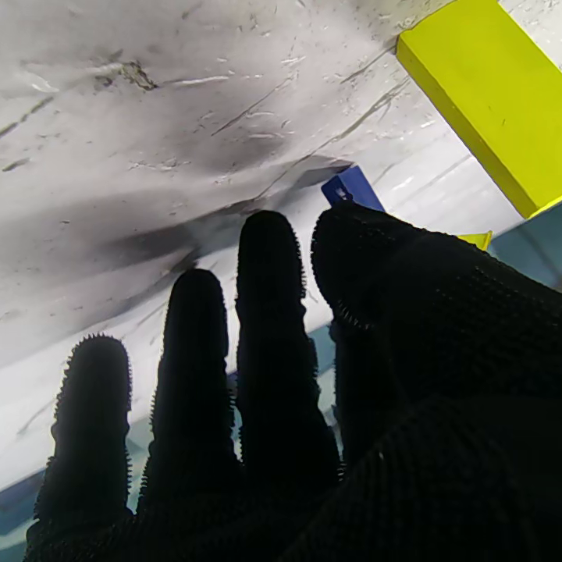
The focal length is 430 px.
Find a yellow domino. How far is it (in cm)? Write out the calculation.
Location: (534, 131)
Edge pixels: (461, 138), (553, 64)
Apparent span = sqrt((553 - 461)^2 + (138 - 64)^2) = 118 px
Actual span: about 2.1 cm
Depth = focal length * actual span / apparent span = 430 * 2.1 / 118 = 7.7 cm
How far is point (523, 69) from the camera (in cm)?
7.8
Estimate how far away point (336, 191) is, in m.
0.123
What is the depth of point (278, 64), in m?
0.073
